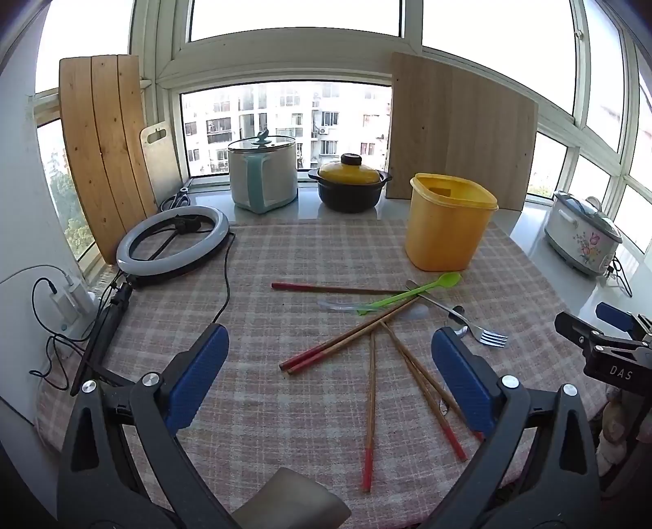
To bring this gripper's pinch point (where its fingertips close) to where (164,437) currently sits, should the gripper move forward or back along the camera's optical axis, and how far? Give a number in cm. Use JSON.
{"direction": "back", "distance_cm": 9.0}

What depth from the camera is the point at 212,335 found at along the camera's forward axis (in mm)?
90

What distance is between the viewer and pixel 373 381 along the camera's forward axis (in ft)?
0.814

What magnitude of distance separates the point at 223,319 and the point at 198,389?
10.11 inches

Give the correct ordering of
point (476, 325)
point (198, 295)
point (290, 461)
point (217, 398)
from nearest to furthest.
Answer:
point (290, 461) < point (217, 398) < point (476, 325) < point (198, 295)

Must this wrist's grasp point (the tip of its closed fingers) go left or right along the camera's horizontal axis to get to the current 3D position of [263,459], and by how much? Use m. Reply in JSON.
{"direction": "left", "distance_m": 0.060}

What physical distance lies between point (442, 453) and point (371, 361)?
13.9 centimetres

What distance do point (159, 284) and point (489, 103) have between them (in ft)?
3.009

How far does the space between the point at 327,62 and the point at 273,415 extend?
70.9 cm

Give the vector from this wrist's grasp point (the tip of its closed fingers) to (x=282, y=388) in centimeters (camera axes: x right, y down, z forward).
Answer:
(-4.8, 10.7, 11.1)

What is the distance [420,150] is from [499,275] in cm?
38.1

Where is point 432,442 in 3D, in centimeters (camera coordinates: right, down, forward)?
(10.7, 18.9, 18.6)

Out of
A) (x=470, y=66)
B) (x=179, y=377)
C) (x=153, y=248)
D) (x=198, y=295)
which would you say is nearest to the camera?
(x=179, y=377)

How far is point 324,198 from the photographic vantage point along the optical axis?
0.574 m

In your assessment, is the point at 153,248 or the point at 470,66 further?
the point at 470,66

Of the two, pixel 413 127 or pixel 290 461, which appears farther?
pixel 413 127

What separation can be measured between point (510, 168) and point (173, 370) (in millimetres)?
914

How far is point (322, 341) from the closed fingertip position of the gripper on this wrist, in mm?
177

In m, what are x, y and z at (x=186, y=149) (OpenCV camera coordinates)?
(-0.442, -0.336, 0.646)

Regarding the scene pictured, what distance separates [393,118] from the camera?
1.808ft

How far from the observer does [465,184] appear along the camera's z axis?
40.4 centimetres

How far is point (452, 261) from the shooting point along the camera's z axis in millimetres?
392

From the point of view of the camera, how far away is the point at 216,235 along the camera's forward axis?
41.7 cm

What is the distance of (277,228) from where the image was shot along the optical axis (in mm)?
502

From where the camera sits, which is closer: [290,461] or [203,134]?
[290,461]

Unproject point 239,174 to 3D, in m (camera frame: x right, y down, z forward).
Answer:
(-0.192, -0.181, 0.508)

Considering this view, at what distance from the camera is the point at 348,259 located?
1.402 ft
